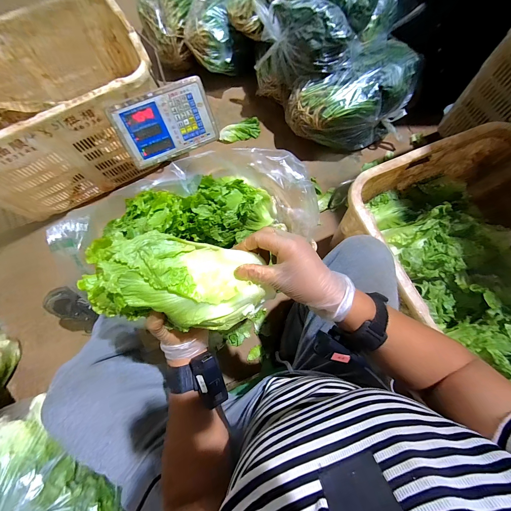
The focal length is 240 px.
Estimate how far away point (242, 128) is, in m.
0.997
